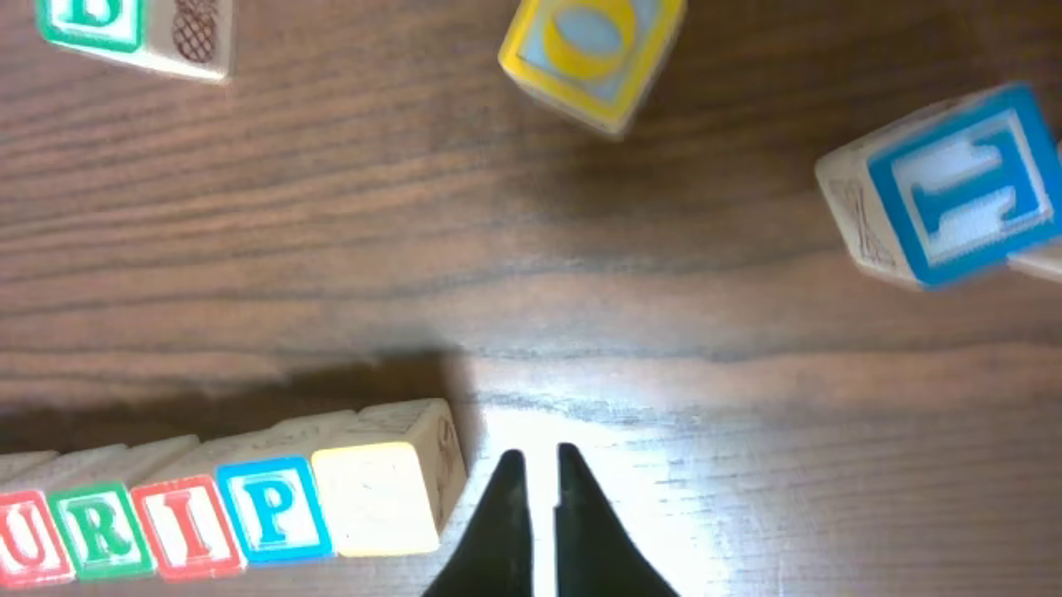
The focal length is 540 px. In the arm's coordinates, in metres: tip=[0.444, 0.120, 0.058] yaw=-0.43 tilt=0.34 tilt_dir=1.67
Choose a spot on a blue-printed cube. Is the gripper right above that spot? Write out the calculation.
Blue-printed cube: pixel (941, 188)
Spot straight below the gripper: (565, 386)
Error right in the image ≈ 0.077 m
Error up in the image ≈ 0.054 m
Image right, in the arm's axes = (cos(yaw), sin(yaw)) = (cos(-0.43), sin(-0.43)) = (0.909, -0.417)
Image up, in the arm's axes = (-sin(yaw), cos(yaw)) = (0.417, 0.909)
Move = error right · image right + error up · image up = 0.077 · (0.909, -0.417) + 0.054 · (0.417, 0.909) = (0.093, 0.017) m
New position = tip + move = (0.444, 0.120) + (0.093, 0.017) = (0.537, 0.137) m
Distance to move = √(0.093² + 0.017²) = 0.095 m
Lined up (within 0.02 m)? 0.095 ≥ 0.02, so no
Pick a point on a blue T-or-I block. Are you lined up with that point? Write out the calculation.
Blue T-or-I block: pixel (267, 488)
Spot straight below the gripper: (565, 386)
Error right in the image ≈ -0.078 m
Error up in the image ≈ -0.025 m
Image right, in the arm's axes = (cos(yaw), sin(yaw)) = (cos(-0.43), sin(-0.43)) = (0.909, -0.417)
Image up, in the arm's axes = (-sin(yaw), cos(yaw)) = (0.417, 0.909)
Move = error right · image right + error up · image up = -0.078 · (0.909, -0.417) + (-0.025) · (0.417, 0.909) = (-0.081, 0.010) m
New position = tip + move = (0.444, 0.120) + (-0.081, 0.010) = (0.363, 0.130) m
Distance to move = √((-0.081)² + 0.010²) = 0.082 m
Lined up (within 0.02 m)? 0.082 ≥ 0.02, so no
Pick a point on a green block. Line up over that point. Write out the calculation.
Green block: pixel (105, 30)
Spot straight below the gripper: (565, 386)
Error right in the image ≈ -0.109 m
Error up in the image ≈ 0.093 m
Image right, in the arm's axes = (cos(yaw), sin(yaw)) = (cos(-0.43), sin(-0.43)) = (0.909, -0.417)
Image up, in the arm's axes = (-sin(yaw), cos(yaw)) = (0.417, 0.909)
Move = error right · image right + error up · image up = -0.109 · (0.909, -0.417) + 0.093 · (0.417, 0.909) = (-0.060, 0.130) m
New position = tip + move = (0.444, 0.120) + (-0.060, 0.130) = (0.384, 0.250) m
Distance to move = √((-0.060)² + 0.130²) = 0.143 m
Lined up to begin with (within 0.02 m)? 0.143 ≥ 0.02, so no
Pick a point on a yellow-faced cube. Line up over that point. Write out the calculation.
Yellow-faced cube: pixel (584, 48)
Spot straight below the gripper: (565, 386)
Error right in the image ≈ 0.007 m
Error up in the image ≈ 0.083 m
Image right, in the arm's axes = (cos(yaw), sin(yaw)) = (cos(-0.43), sin(-0.43)) = (0.909, -0.417)
Image up, in the arm's axes = (-sin(yaw), cos(yaw)) = (0.417, 0.909)
Move = error right · image right + error up · image up = 0.007 · (0.909, -0.417) + 0.083 · (0.417, 0.909) = (0.041, 0.073) m
New position = tip + move = (0.444, 0.120) + (0.041, 0.073) = (0.485, 0.193) m
Distance to move = √(0.041² + 0.073²) = 0.084 m
Lined up to begin with (within 0.02 m)? 0.084 ≥ 0.02, so no
